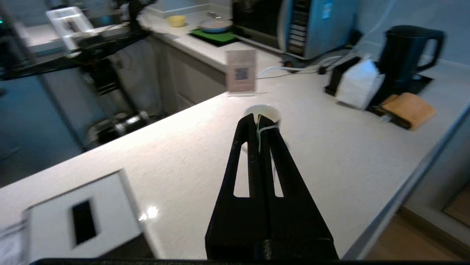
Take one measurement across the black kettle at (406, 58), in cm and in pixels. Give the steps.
True span ≈ 18.1 cm
Opposite edges: (382, 53), (433, 65)
Apparent span = √((433 − 382)² + (65 − 53)²) = 52 px
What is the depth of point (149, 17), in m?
1.702
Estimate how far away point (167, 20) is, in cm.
153.7
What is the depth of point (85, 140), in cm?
178.4
